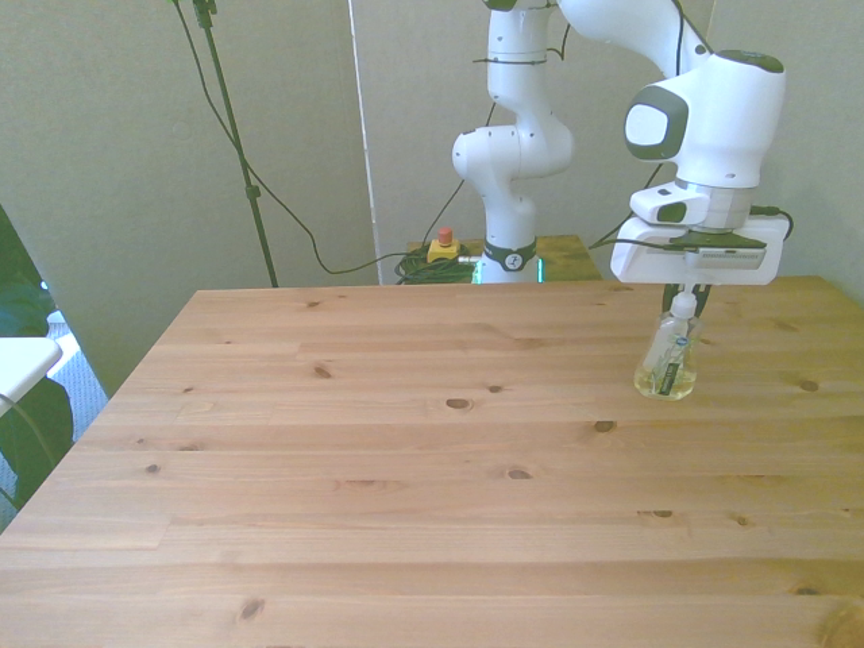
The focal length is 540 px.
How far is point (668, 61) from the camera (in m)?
0.730
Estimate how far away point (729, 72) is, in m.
0.546
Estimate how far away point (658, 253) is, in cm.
63.9
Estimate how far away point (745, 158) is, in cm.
56.7
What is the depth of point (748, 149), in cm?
56.0
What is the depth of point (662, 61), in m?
0.739
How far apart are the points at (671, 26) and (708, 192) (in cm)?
27.9
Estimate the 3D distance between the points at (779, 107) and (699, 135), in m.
0.076
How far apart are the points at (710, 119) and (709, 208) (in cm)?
9.3
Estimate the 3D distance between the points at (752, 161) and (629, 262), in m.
0.161
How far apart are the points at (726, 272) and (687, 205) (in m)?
0.113
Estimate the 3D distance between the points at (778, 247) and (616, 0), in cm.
37.6
